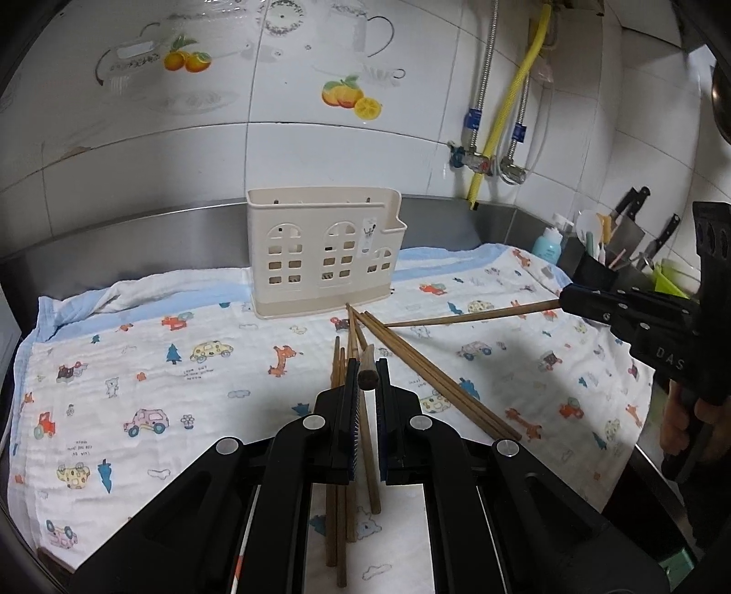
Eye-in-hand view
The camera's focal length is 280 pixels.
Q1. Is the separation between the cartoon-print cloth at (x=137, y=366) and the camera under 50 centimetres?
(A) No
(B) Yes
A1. (B)

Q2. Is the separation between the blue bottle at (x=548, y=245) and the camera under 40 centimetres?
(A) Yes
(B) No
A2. (B)

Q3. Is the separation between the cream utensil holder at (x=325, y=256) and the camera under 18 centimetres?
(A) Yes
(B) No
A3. (B)

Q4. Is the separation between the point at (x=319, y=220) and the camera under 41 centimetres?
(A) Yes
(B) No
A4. (A)

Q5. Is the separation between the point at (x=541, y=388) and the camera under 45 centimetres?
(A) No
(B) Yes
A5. (B)

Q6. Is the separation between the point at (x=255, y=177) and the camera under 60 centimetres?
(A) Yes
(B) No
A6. (A)

